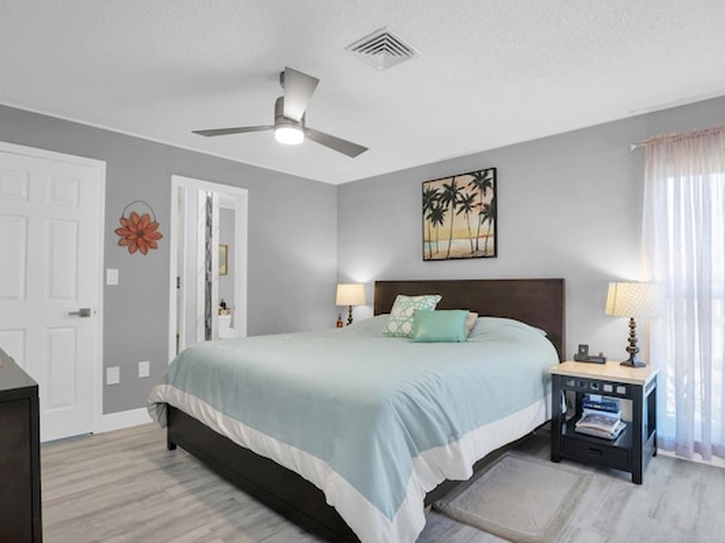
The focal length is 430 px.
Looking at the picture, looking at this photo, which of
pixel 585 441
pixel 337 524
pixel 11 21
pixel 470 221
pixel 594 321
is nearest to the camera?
pixel 337 524

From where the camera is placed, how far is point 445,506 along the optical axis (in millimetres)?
2236

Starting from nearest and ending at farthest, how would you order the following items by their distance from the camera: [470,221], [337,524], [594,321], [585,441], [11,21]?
[337,524] → [11,21] → [585,441] → [594,321] → [470,221]

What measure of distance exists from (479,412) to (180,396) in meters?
1.90

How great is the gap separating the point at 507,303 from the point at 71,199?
143 inches

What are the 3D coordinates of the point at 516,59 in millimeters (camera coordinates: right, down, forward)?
(869, -1192, 2381)

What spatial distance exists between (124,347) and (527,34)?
376cm

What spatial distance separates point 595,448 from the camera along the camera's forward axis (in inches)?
104

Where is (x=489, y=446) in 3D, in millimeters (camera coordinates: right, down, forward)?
(682, 937, 2269)

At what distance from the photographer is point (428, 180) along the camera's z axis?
447 centimetres

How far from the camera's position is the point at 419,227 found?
179 inches

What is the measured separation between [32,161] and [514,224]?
12.6ft

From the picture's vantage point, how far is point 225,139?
3.95m

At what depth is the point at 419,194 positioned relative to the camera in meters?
4.55

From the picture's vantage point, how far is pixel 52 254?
3.46 m

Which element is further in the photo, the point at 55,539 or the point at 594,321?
the point at 594,321

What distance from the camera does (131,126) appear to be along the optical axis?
3.65m

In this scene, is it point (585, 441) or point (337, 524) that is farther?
point (585, 441)

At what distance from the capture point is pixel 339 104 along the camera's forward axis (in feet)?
9.90

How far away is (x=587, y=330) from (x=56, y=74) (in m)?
4.03

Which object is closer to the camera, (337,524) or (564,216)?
(337,524)

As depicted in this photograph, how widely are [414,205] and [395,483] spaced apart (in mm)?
3343

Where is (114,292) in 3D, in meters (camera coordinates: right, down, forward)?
(-2.06, 0.18, 3.75)
